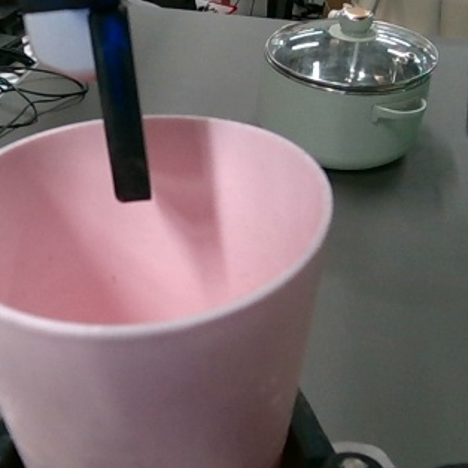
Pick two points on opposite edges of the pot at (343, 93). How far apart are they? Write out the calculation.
Real span ≈ 21.5 cm
Opposite edges: (269, 64), (423, 113)
Apparent span = √((423 - 269)² + (113 - 64)²) = 162 px
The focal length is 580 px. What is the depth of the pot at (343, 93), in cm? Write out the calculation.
Distance = focal length × real span / apparent span = 580 × 21.5 / 162 = 77.0 cm
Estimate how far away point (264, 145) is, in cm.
12.1
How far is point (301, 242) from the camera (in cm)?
11.2
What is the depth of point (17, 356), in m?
0.083
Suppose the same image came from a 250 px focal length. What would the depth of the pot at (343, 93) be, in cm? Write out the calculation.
Distance = focal length × real span / apparent span = 250 × 21.5 / 162 = 33.2 cm
